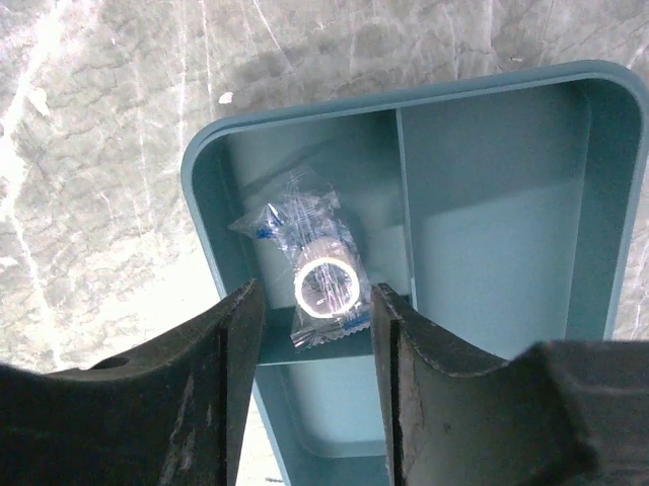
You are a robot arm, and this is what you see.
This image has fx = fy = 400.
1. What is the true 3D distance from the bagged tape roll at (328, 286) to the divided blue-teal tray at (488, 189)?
roughly 77 mm
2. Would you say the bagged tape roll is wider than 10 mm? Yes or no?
yes
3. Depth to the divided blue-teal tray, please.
roughly 164 mm
